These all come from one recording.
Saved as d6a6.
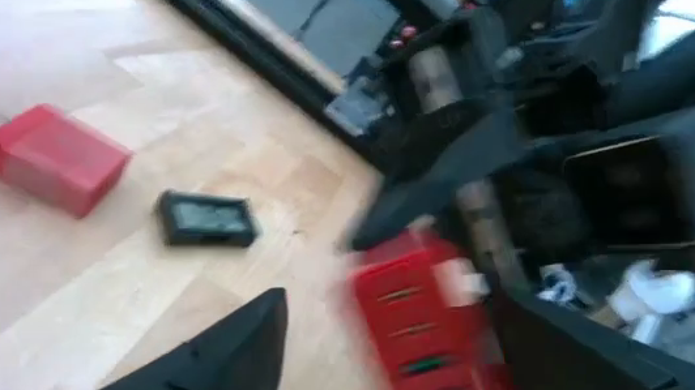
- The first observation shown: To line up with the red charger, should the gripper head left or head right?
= left
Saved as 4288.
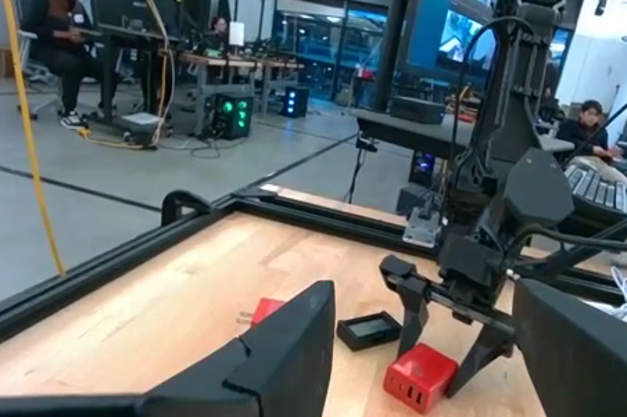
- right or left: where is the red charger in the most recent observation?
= right
